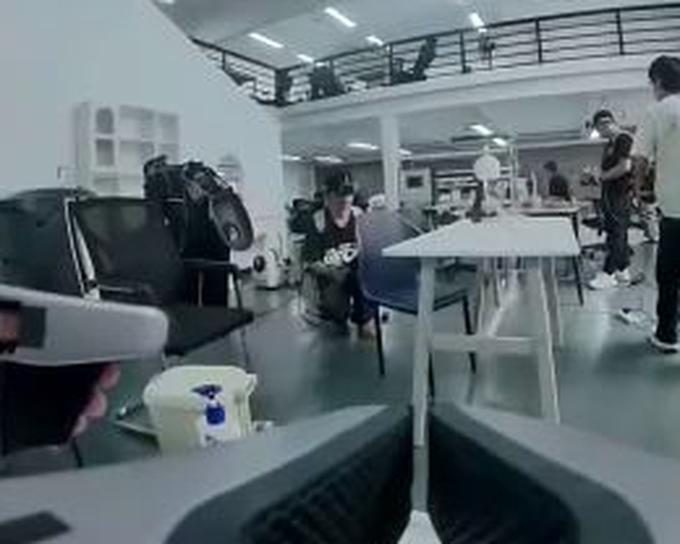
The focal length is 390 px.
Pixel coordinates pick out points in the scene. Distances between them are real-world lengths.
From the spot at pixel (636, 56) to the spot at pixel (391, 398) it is 5.59 metres.
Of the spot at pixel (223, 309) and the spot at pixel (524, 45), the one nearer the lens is the spot at pixel (223, 309).
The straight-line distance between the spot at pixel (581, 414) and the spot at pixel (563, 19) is 5.91 metres.
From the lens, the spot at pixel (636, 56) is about 3.93 metres away.
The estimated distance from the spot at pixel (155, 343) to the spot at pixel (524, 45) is 6.68 metres.
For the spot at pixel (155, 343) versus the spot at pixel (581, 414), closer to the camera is the spot at pixel (155, 343).
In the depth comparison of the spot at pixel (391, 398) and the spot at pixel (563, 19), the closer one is the spot at pixel (391, 398).
